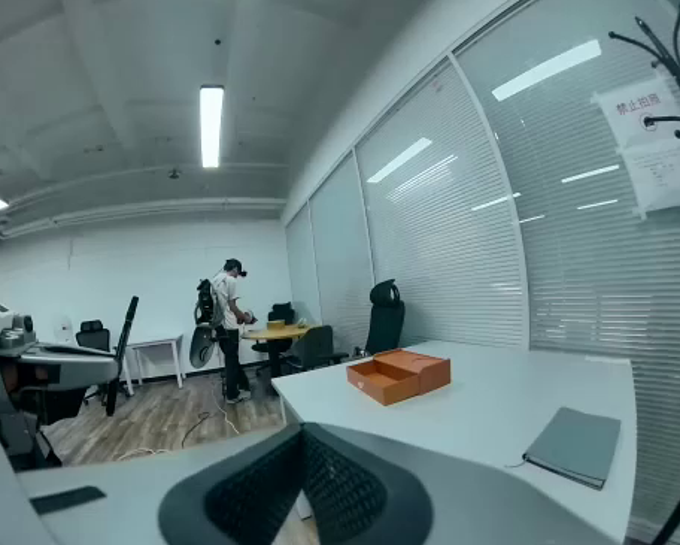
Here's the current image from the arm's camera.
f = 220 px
Which is nearest the camera out of the box near x=401, y=371 and point x=184, y=406? box near x=401, y=371
What's the depth to point x=443, y=262, in feet? Digits only. 4.3
Roughly how far is point x=443, y=262 from the box near x=401, y=371 in the actual scene, in feet? Digits only. 2.8
the depth at point x=279, y=259, in feet? Digits only. 12.7
Need the farther of point x=486, y=403 and point x=403, y=441 from the camera. point x=486, y=403
the depth at point x=167, y=442, in feet? Digits only. 4.0
How far from the camera would you say point x=425, y=303 is, in feet? Digits only. 4.7
Determine the distance from point x=403, y=441 to point x=184, y=406. (in feet) Digits only. 9.0
